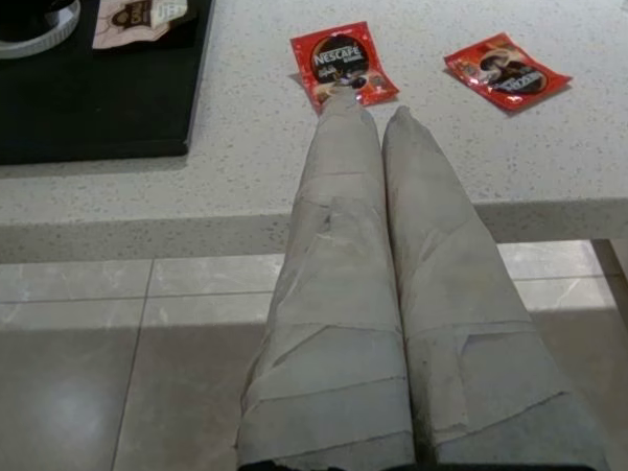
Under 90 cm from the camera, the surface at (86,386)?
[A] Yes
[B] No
[B]
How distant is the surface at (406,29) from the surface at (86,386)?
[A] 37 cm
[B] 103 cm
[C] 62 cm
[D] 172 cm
[B]
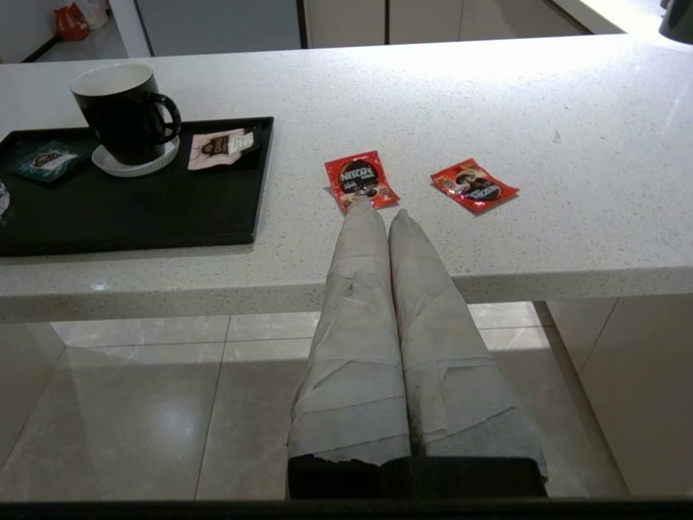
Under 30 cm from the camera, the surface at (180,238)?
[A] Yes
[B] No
[B]
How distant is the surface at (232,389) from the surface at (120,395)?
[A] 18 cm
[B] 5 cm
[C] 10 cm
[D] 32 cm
[D]
